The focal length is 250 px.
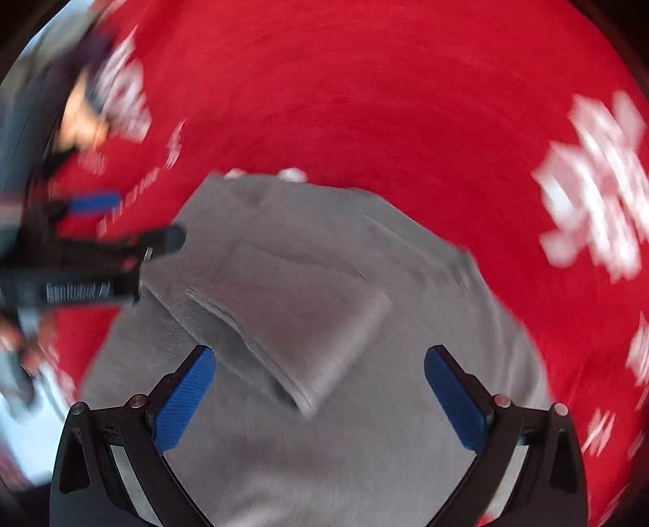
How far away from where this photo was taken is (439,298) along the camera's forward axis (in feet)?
0.74

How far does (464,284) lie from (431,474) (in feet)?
0.62

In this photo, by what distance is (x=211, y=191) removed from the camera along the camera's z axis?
27.7cm

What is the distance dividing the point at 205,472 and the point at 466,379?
20.9 centimetres

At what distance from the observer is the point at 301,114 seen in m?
0.21

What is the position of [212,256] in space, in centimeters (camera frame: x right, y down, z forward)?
(-10.7, -2.2, 23.7)

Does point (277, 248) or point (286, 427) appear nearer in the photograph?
point (286, 427)

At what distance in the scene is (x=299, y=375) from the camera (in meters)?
0.16

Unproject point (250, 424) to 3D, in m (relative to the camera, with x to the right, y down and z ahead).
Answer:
(-0.055, 0.118, 0.172)

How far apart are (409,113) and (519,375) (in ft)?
0.91

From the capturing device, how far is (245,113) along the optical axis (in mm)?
243

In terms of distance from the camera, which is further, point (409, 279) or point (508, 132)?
point (409, 279)

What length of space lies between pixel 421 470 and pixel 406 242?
0.22 meters

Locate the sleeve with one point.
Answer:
(308, 320)

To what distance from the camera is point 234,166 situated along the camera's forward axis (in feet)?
1.00

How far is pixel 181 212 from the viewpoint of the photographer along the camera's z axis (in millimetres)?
263

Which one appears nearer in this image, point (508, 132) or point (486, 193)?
point (508, 132)

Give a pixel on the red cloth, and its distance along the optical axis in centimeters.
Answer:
(365, 101), 17.9 centimeters

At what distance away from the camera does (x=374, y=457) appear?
16.4cm

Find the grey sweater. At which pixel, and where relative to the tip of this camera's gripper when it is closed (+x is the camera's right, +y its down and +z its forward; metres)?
[345, 426], offset (0.020, 0.083, 0.047)
